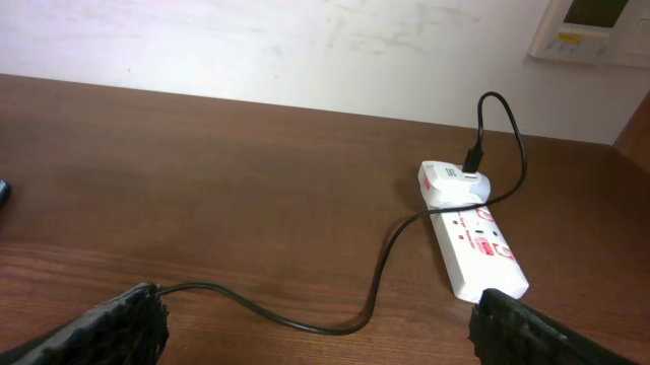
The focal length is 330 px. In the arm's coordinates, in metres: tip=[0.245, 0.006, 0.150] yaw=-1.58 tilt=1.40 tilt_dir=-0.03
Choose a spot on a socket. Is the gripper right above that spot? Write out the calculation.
Socket: at (477, 248)
Going straight down, the gripper lands: below the image
Offset right in the image ≈ 0.162 m
Offset up in the image ≈ 0.167 m
Image right, in the arm's axes = (cos(yaw), sin(yaw)) = (cos(-1.58), sin(-1.58)) = (-0.009, -1.000)
Image up, in the arm's axes = (-sin(yaw), cos(yaw)) = (1.000, -0.009)
Move = offset right * image right + offset up * image up = 0.162 * (-0.009, -1.000) + 0.167 * (1.000, -0.009) = (0.166, -0.164) m
Goal = tip + move = (0.245, 0.006) + (0.166, -0.164) = (0.411, -0.158) m
Distance to move = sqrt(0.166^2 + (-0.164)^2) = 0.233 m
Lined up (within 0.02 m)? 0.233 >= 0.02, so no
